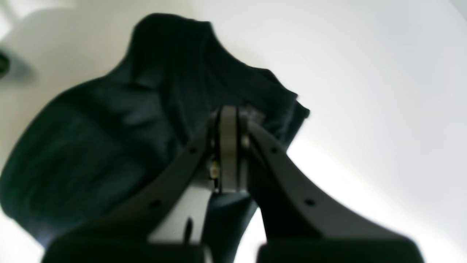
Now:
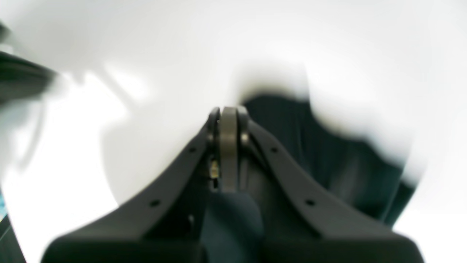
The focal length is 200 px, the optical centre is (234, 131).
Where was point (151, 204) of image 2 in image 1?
on the gripper
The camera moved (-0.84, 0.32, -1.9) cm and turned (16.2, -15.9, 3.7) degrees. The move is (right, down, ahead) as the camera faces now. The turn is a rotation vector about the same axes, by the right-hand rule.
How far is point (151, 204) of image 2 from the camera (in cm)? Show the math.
Match in image 1: it moves with the camera, so can't triangulate
Estimated depth ~ 5.9 cm
